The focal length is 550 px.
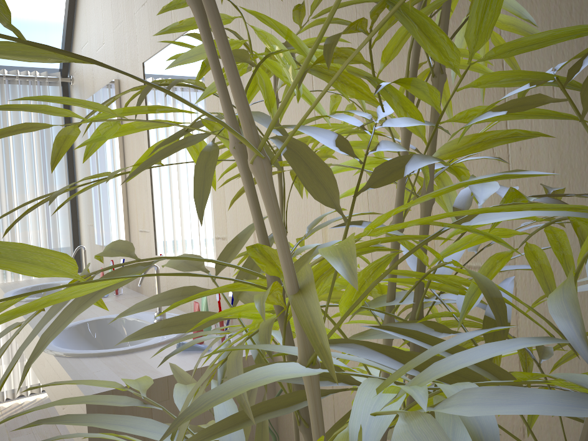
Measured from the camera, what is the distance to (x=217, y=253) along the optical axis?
1928 millimetres

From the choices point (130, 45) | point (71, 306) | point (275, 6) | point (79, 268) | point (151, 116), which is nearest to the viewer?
point (71, 306)

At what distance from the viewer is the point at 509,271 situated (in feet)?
3.07

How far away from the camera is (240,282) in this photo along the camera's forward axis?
38 cm

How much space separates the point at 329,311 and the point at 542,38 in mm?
1150

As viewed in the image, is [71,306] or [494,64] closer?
[71,306]

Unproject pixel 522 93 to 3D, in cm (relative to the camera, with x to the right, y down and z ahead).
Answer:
(16, -9, 38)

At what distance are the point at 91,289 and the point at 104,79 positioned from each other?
2.92 meters

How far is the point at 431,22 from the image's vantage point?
310mm

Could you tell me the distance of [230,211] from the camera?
181cm

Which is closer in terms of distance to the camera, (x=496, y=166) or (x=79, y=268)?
(x=496, y=166)

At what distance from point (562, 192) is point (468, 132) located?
1.66ft

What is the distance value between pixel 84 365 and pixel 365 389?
154 centimetres

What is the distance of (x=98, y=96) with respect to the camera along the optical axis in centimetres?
303

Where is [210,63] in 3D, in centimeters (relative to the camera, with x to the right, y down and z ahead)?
(-6, -11, 37)

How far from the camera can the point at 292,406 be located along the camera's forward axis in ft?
1.14

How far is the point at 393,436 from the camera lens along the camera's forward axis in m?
0.20

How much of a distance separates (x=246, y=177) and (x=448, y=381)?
0.20m

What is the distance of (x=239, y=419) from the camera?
354 millimetres

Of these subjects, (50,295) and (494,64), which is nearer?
(50,295)

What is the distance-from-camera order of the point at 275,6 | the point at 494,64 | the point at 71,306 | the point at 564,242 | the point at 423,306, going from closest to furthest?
the point at 71,306, the point at 564,242, the point at 423,306, the point at 494,64, the point at 275,6

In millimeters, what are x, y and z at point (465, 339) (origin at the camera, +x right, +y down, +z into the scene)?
(79, 54, 255)

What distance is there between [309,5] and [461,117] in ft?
3.47
